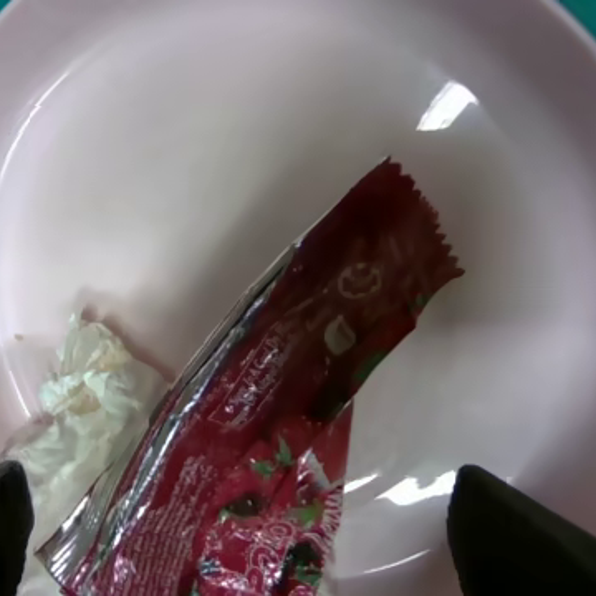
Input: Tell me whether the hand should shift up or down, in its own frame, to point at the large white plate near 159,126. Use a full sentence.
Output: For pointing at the large white plate near 159,126, the required vertical shift in gripper coordinates is up.
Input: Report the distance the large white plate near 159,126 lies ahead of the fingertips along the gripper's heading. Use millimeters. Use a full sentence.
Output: Projected onto the approach axis, the distance from the fingertips to the large white plate near 159,126 comes to 74 millimeters.
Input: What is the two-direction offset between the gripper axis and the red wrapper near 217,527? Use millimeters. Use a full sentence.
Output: Aligning the claw with the red wrapper near 217,527 in the gripper's own frame takes 4 millimeters left and 29 millimeters down.
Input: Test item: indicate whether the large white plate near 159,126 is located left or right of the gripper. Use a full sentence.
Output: Relative to the end effector, the large white plate near 159,126 falls on the left.
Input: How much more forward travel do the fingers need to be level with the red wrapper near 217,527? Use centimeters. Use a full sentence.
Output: Along where the gripper points, the separation between its tips and the red wrapper near 217,527 is 1.8 centimeters.
